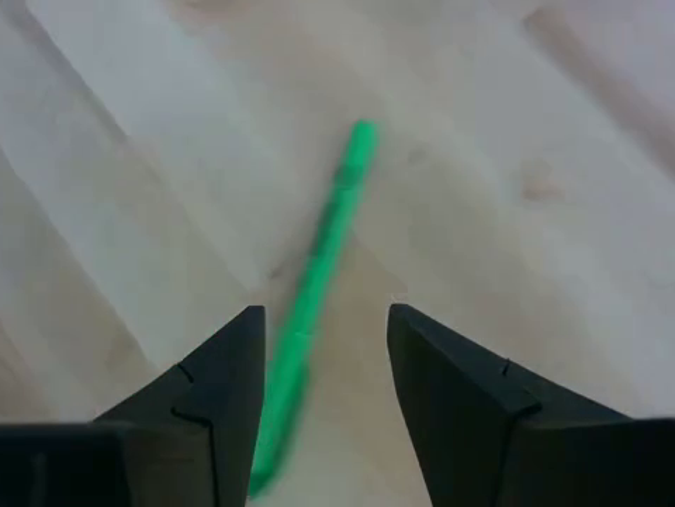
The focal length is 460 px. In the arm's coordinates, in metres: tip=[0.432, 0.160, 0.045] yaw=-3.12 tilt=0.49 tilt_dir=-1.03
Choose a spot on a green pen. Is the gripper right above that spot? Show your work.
Green pen: at (312, 306)
Spot straight below the gripper: (364, 317)
Offset right in the picture ~ -0.017 m
Offset up in the picture ~ 0.003 m
Picture right, in the arm's axes = (cos(yaw), sin(yaw)) = (cos(-3.12), sin(-3.12)) = (-1.000, -0.022)
Picture up, in the arm's axes = (-sin(yaw), cos(yaw)) = (0.022, -1.000)
Move = offset right * picture right + offset up * picture up = -0.017 * (-1.000, -0.022) + 0.003 * (0.022, -1.000) = (0.017, -0.003) m
Target = tip + move = (0.432, 0.160) + (0.017, -0.003) = (0.449, 0.157) m
Length of the move = sqrt(0.017**2 + (-0.003)**2) = 0.017 m
Lined up (within 0.02 m)? 0.017 < 0.02, so yes
